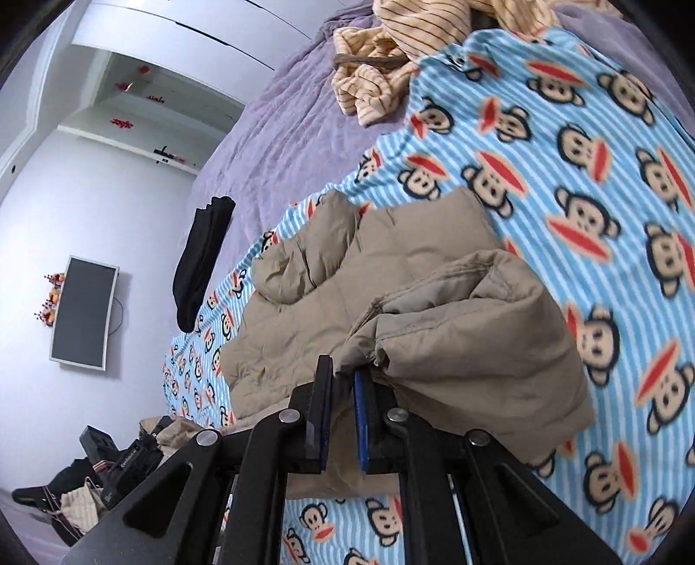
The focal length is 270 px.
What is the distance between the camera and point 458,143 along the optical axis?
0.924 feet

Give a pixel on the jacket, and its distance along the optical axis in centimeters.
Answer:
(391, 278), 29.7 centimeters

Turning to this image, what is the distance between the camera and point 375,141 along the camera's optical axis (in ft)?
1.354

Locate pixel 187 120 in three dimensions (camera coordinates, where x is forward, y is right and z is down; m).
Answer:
(2.344, -1.893, -2.174)

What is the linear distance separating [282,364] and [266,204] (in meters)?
0.437

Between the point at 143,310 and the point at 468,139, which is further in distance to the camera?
the point at 143,310

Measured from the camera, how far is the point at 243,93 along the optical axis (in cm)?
154.9

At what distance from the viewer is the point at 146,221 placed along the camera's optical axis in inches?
65.25

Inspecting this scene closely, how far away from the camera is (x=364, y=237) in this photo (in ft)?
1.181

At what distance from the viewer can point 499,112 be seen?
23.0 centimetres

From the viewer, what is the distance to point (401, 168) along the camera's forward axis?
14.02 inches

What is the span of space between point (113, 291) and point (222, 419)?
1.493 metres

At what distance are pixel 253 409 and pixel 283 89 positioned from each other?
1.094m

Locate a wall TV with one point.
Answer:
[85, 308]

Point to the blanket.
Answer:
(586, 173)

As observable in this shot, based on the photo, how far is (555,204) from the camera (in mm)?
195

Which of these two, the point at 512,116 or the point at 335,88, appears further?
the point at 335,88

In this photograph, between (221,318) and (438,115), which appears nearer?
(438,115)

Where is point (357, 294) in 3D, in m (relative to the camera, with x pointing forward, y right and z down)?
(0.327, 0.021, -0.002)

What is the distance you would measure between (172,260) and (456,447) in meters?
2.211
